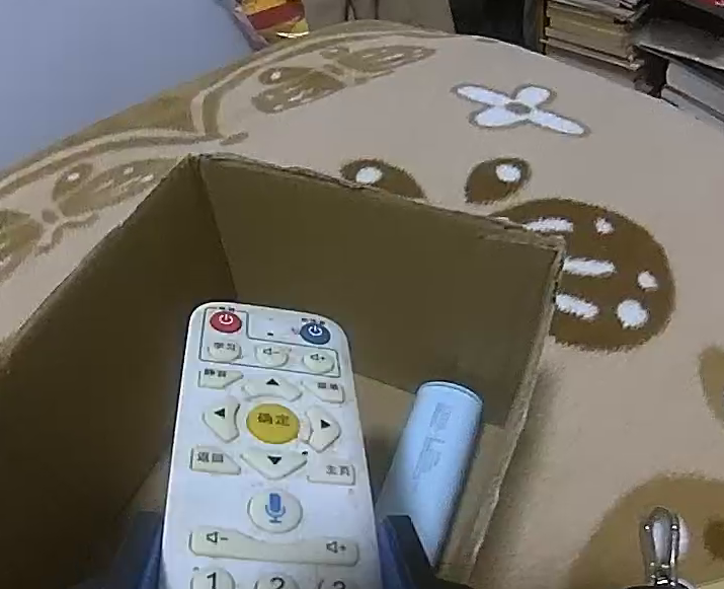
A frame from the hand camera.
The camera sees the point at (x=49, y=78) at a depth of 1.073 m.
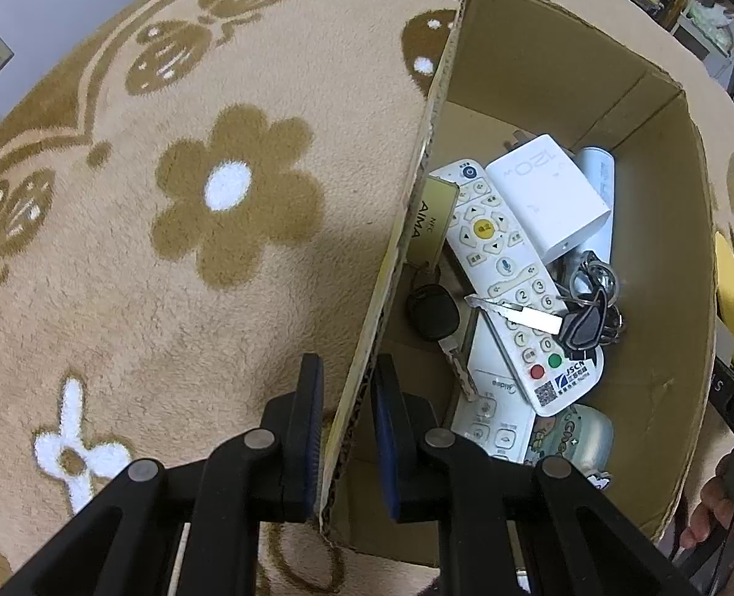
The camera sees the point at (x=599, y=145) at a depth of 0.212 m.
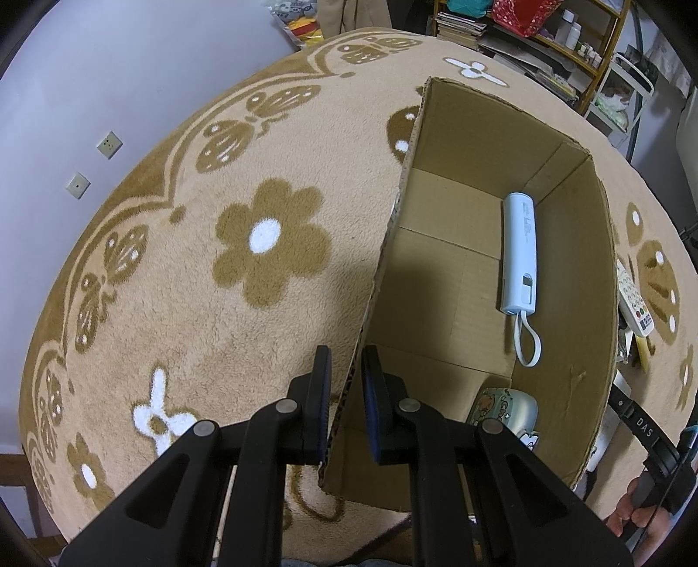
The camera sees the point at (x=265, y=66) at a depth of 0.353 m.
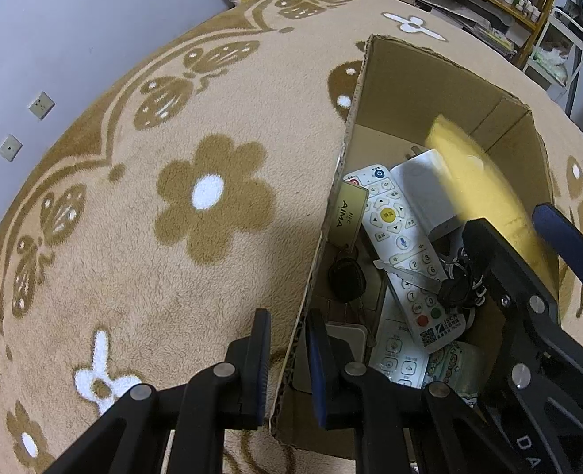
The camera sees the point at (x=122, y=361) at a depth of 0.184 m.
